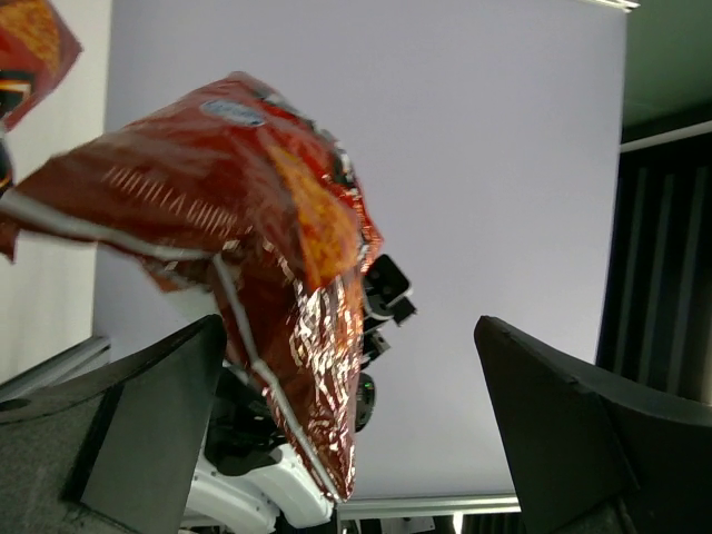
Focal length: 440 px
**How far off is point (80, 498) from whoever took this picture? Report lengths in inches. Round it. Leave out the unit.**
3

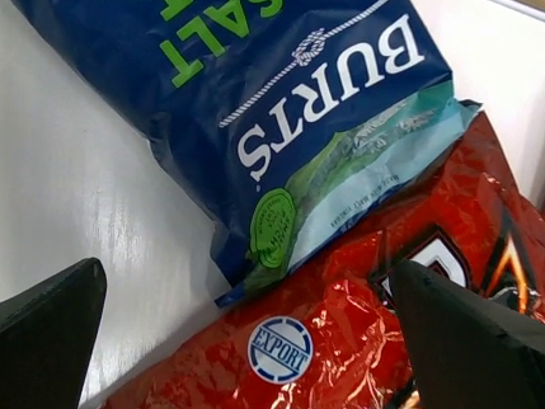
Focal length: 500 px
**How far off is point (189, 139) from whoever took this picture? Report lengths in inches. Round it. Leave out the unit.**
6

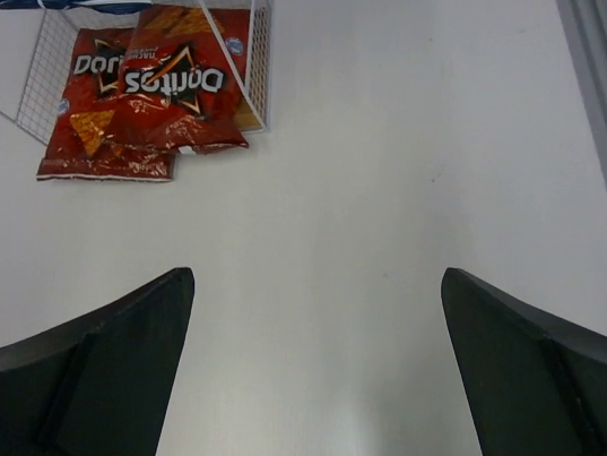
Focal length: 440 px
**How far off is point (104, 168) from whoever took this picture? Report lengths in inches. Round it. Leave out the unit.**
22

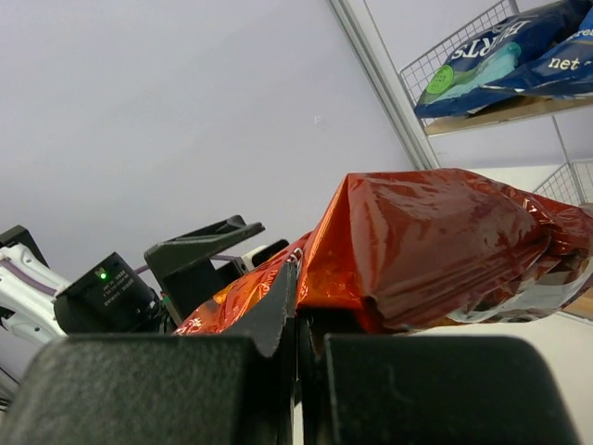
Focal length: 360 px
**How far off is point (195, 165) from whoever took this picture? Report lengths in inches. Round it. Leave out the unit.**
30

